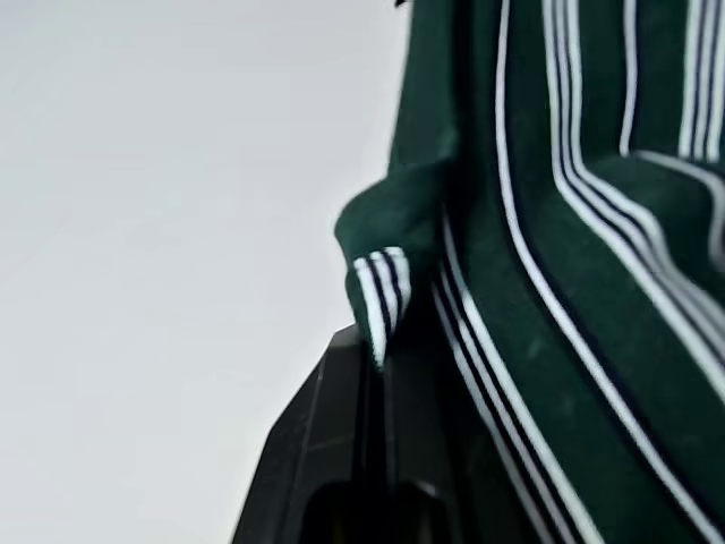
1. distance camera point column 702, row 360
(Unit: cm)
9.7 cm.
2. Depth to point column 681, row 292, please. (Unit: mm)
105 mm.
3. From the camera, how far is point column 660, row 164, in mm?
140 mm.
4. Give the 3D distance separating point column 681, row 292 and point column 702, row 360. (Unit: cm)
2.1 cm.
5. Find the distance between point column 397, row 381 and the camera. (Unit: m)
0.064 m.
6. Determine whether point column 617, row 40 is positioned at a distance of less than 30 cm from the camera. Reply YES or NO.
YES.
